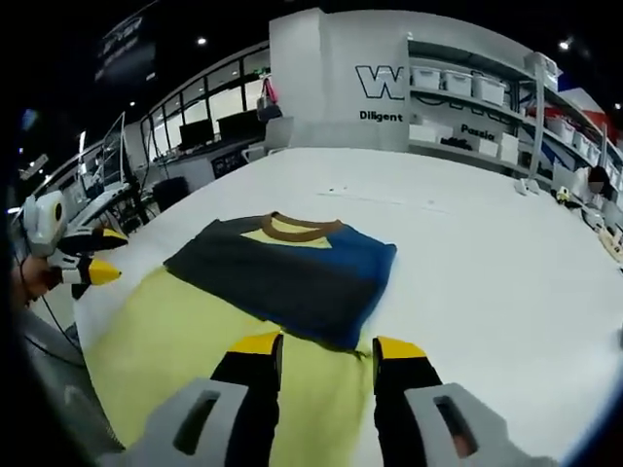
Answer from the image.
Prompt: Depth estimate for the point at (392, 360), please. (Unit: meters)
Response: Close to 0.08 m.

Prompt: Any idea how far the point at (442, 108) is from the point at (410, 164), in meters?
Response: roughly 2.05 m

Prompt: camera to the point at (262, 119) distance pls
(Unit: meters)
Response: Roughly 2.18 m.

